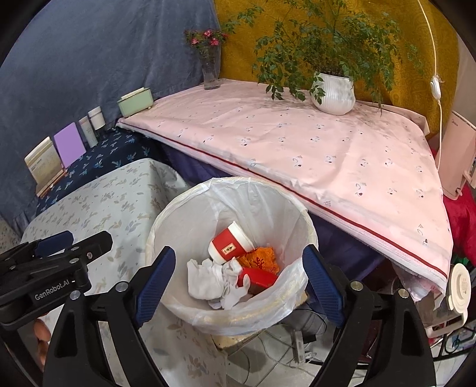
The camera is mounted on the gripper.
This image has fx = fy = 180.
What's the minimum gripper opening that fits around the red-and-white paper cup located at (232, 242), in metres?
Approximately 0.063 m.
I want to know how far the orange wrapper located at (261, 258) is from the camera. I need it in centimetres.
Looks like 40.1 cm.
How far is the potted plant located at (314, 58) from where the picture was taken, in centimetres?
44.2 cm.
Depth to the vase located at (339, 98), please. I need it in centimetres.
Maybe 44.3 cm.
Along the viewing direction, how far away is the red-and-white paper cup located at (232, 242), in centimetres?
It's roughly 37.6 cm from the lens.
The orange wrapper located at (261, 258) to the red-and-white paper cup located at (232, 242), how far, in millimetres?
They're about 83 mm apart.
